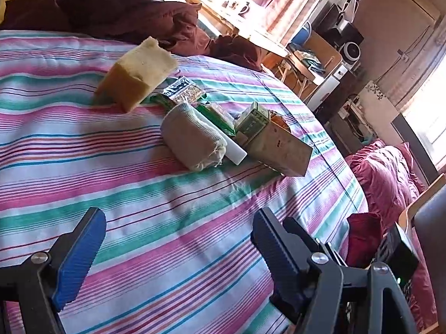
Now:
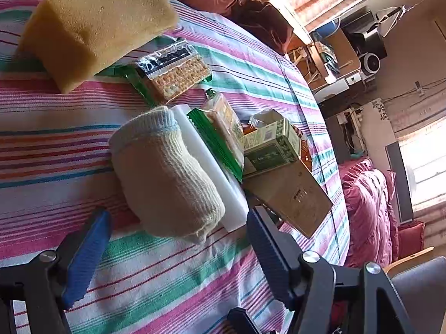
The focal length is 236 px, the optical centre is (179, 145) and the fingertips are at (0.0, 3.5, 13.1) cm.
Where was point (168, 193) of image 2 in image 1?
[194, 135]
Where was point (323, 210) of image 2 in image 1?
[306, 152]
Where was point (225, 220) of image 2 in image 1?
[230, 154]
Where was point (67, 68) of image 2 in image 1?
[131, 96]
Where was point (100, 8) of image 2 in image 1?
[143, 63]
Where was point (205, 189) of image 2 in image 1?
[212, 130]
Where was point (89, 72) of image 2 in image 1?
[144, 95]
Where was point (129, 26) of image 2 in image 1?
[158, 70]
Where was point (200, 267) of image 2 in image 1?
[229, 194]
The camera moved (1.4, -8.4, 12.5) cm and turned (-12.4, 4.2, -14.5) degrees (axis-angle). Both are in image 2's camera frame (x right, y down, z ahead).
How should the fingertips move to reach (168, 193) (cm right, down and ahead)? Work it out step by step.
Same point in image 1: (194, 135)
Lens distortion: small
With the camera's turn undone = (194, 135) rotated by (12.4, -4.2, 14.5) degrees = (186, 85)
Parallax in y = 85 − 193 = -108 px
Pixels from centre = 85 − 145 = -60 px
Depth = (focal length × move down − pixels from centre × move ahead) ÷ parallax = (236 × (-8.4) − (-60) × 12.5) ÷ (-108) = (-1982.4 − (-750)) ÷ (-108) = -1232.4 ÷ (-108) = 11.4 cm
Right of the camera = (x − centre x) × depth ÷ focal length = (168 − 179) × 11.4 ÷ 236 = -0.5 cm
Down from the camera = (y − centre y) × depth ÷ focal length = (193 − 145) × 11.4 ÷ 236 = 2.3 cm
From the fingertips = (right, down, depth) − fingertips = (-0.5, 2.3, 11.4) − (0.0, 3.5, 13.1) = (-0.5, -1.2, -1.7) cm
If I closed now, would that point be between the fingertips? maybe
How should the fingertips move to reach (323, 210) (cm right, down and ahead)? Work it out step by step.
Same point in image 1: (306, 152)
Lens distortion: large, but it mostly cancels out here
With the camera's turn undone = (306, 152) rotated by (12.4, -4.2, 14.5) degrees = (286, 130)
Parallax in y = 130 − 210 = -80 px
Pixels from centre = 130 − 145 = -15 px
Depth = (focal length × move down − pixels from centre × move ahead) ÷ parallax = (236 × (-8.4) − (-15) × 12.5) ÷ (-80) = (-1982.4 − (-187.5)) ÷ (-80) = -1794.9 ÷ (-80) = 22.4 cm
Right of the camera ≈ 16.3 cm
Down from the camera ≈ 7.3 cm
From the fingertips = (right, down, depth) − fingertips = (16.3, 7.3, 22.4) − (0.0, 3.5, 13.1) = (16.3, 3.8, 9.3) cm
If I closed now, would that point be between the fingertips? no
